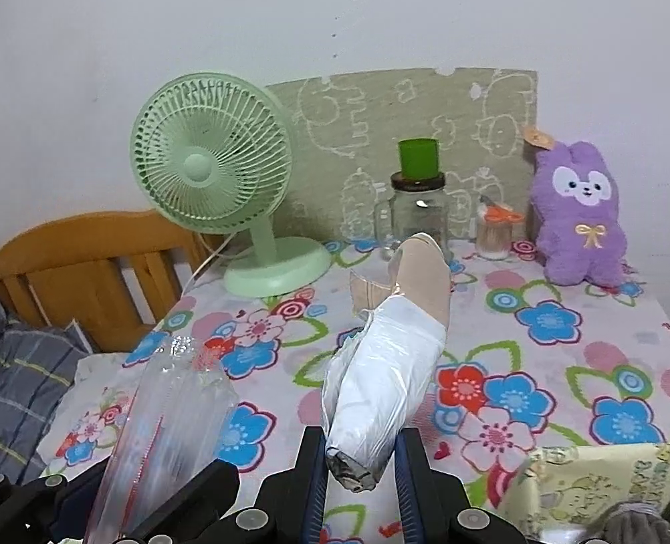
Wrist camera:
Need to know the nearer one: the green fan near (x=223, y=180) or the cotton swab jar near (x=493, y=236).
the green fan
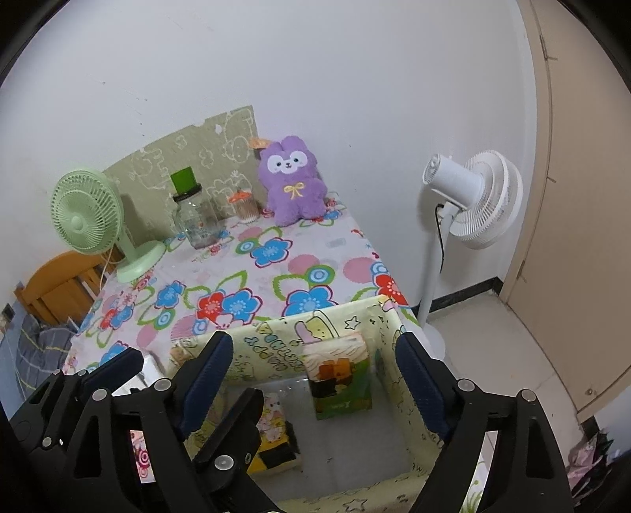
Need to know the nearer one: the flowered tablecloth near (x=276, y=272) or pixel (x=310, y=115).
the flowered tablecloth near (x=276, y=272)
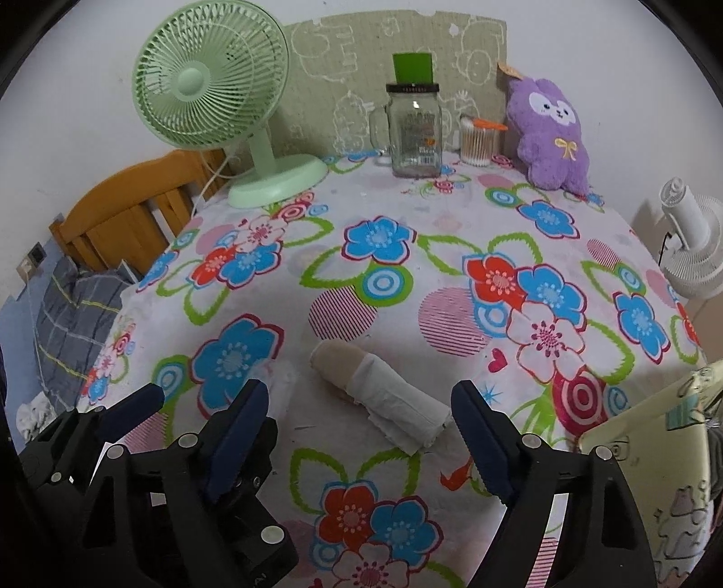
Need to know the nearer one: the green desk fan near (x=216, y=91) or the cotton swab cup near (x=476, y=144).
the green desk fan
